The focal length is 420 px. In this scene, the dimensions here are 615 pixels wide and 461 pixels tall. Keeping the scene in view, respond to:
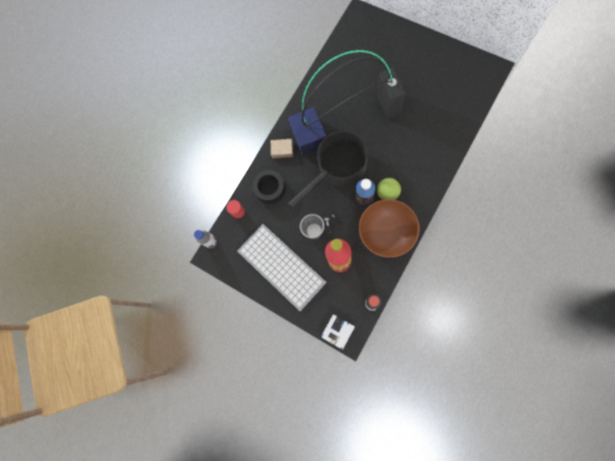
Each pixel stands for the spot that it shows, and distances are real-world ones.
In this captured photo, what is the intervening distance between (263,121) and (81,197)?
1211mm

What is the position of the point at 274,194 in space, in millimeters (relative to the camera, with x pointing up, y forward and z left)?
(126, 1461, 115)

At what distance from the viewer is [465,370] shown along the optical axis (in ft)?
7.041

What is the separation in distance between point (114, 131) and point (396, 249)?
208.5 centimetres

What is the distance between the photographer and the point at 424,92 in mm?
1536

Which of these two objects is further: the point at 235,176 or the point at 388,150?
the point at 235,176

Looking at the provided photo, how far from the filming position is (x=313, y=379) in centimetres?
221.3

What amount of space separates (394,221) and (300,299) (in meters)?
0.415

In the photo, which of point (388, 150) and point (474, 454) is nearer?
point (388, 150)

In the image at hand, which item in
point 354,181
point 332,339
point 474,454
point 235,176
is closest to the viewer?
point 332,339

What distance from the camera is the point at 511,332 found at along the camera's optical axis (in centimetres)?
216.3

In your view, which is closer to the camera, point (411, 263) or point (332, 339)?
point (332, 339)

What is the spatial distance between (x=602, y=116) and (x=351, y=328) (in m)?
2.044

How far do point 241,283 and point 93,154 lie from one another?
1755 millimetres

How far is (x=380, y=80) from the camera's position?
4.677 feet

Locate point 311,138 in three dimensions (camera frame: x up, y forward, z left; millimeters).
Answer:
(319, 1460, -15)

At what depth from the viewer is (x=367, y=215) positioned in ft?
4.663

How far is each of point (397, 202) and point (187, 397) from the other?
5.289ft

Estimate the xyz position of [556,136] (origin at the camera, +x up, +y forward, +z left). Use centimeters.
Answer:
(52.4, 235.9, -139.3)

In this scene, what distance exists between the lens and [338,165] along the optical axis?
150.6 cm

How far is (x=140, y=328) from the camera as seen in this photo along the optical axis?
2.370 meters

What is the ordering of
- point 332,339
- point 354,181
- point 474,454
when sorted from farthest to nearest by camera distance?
point 474,454
point 354,181
point 332,339

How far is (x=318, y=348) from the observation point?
7.365 ft
